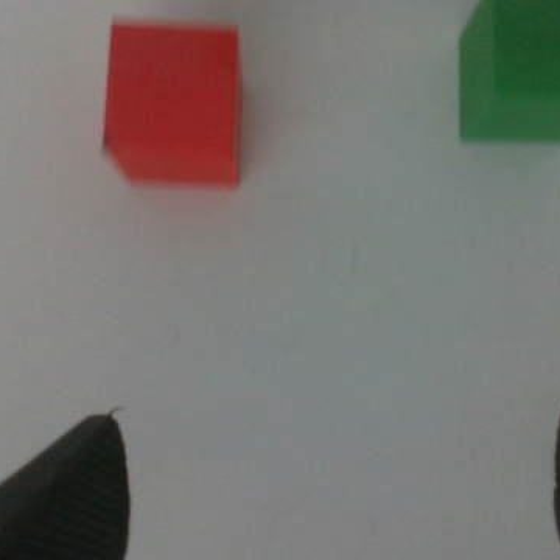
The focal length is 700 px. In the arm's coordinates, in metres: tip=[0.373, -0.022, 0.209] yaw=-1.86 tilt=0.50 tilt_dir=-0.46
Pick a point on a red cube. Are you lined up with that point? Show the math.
Red cube: at (173, 80)
Spot straight below the gripper: (297, 399)
Error right in the picture ≈ -0.043 m
Error up in the picture ≈ 0.125 m
Picture right, in the arm's axes = (cos(yaw), sin(yaw)) = (cos(-1.86), sin(-1.86)) = (-0.285, -0.958)
Picture up, in the arm's axes = (-sin(yaw), cos(yaw)) = (0.958, -0.285)
Move = error right * picture right + error up * picture up = -0.043 * (-0.285, -0.958) + 0.125 * (0.958, -0.285) = (0.132, 0.006) m
New position = tip + move = (0.373, -0.022) + (0.132, 0.006) = (0.505, -0.016) m
Length of the move = sqrt(0.132^2 + 0.006^2) = 0.132 m
Lined up (within 0.02 m)? 0.132 >= 0.02, so no
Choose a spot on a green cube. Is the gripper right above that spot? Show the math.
Green cube: at (532, 41)
Spot straight below the gripper: (297, 399)
Error right in the picture ≈ 0.095 m
Error up in the picture ≈ 0.136 m
Picture right, in the arm's axes = (cos(yaw), sin(yaw)) = (cos(-1.86), sin(-1.86)) = (-0.285, -0.958)
Picture up, in the arm's axes = (-sin(yaw), cos(yaw)) = (0.958, -0.285)
Move = error right * picture right + error up * picture up = 0.095 * (-0.285, -0.958) + 0.136 * (0.958, -0.285) = (0.103, -0.130) m
New position = tip + move = (0.373, -0.022) + (0.103, -0.130) = (0.476, -0.152) m
Length of the move = sqrt(0.103^2 + (-0.130)^2) = 0.166 m
Lined up (within 0.02 m)? 0.166 >= 0.02, so no
